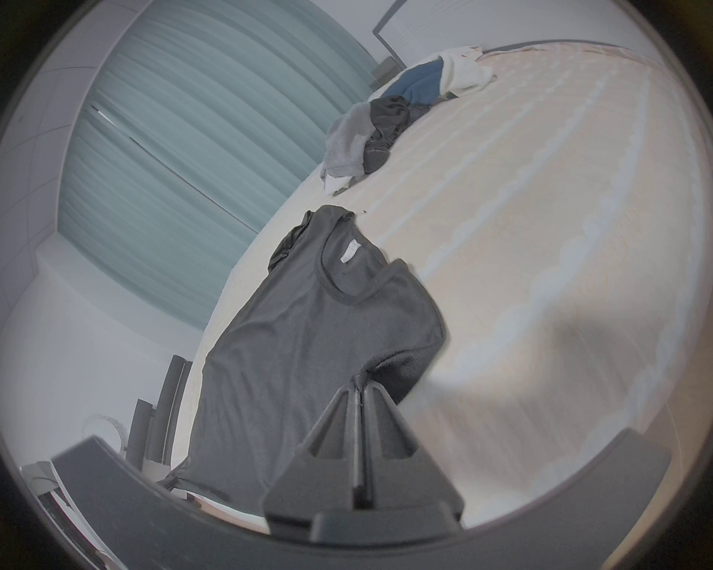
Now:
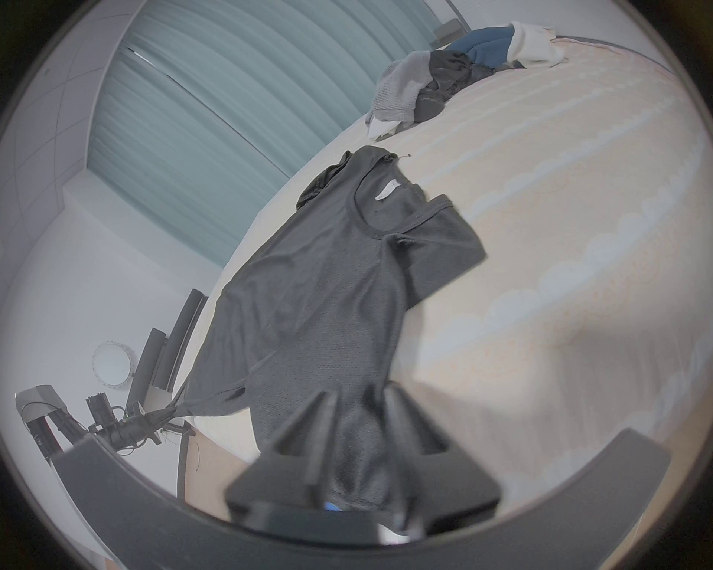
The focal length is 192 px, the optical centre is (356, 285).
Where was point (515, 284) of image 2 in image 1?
[473, 334]
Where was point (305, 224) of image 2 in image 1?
[279, 288]
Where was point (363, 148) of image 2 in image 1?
[322, 208]
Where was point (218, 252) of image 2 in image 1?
[194, 314]
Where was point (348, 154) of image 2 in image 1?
[309, 213]
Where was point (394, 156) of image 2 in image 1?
[351, 214]
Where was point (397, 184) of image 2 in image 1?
[357, 244]
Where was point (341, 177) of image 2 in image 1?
[306, 238]
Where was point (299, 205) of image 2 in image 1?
[270, 267]
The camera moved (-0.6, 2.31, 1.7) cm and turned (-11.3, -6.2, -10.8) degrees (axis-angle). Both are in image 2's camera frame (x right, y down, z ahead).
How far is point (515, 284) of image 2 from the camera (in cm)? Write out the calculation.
Match in image 1: (473, 334)
Lens distortion: too large to triangulate
Depth ≈ 7.9 cm
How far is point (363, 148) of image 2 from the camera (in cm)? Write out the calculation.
Match in image 1: (322, 208)
Lens distortion: too large to triangulate
Depth ≈ 28.7 cm
